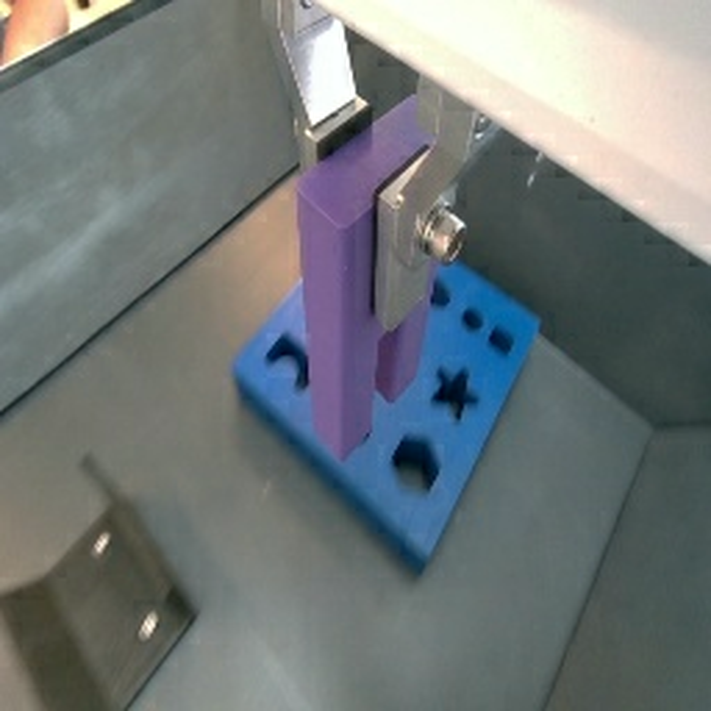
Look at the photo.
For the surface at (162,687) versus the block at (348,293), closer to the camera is the block at (348,293).
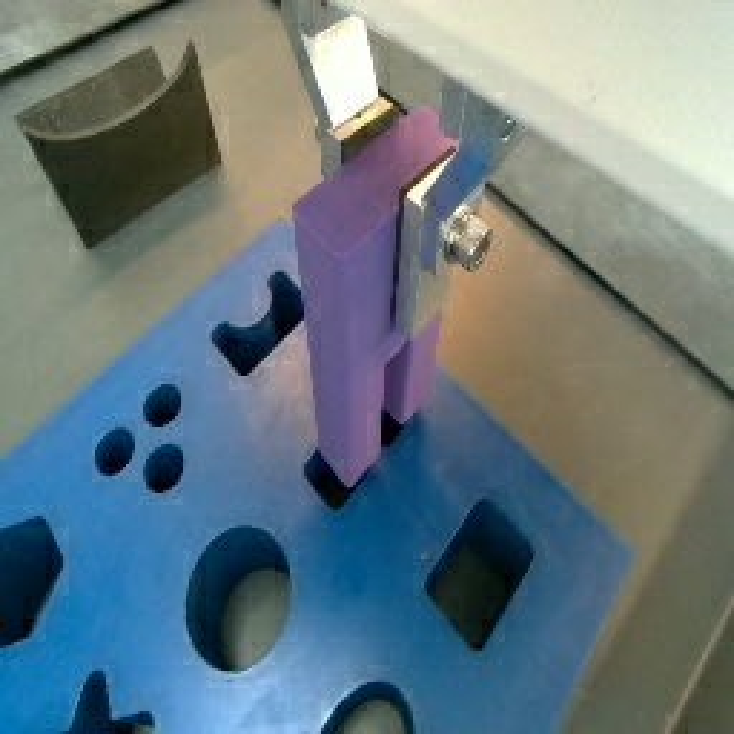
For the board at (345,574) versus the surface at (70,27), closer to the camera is the board at (345,574).
